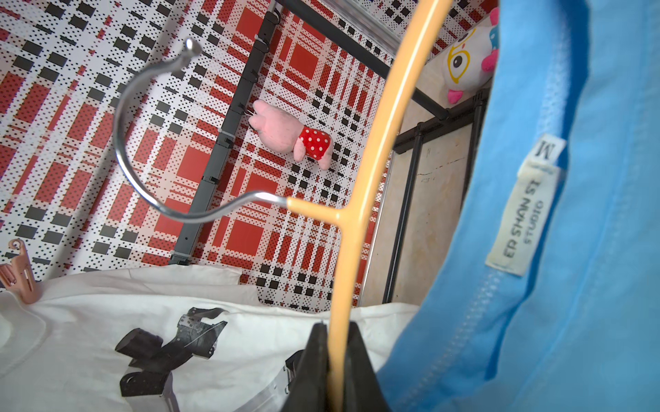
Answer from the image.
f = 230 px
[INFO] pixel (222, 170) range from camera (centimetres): 52
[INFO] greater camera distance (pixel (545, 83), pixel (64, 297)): pixel (64, 297)
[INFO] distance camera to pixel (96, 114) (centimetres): 44
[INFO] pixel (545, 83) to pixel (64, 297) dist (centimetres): 51
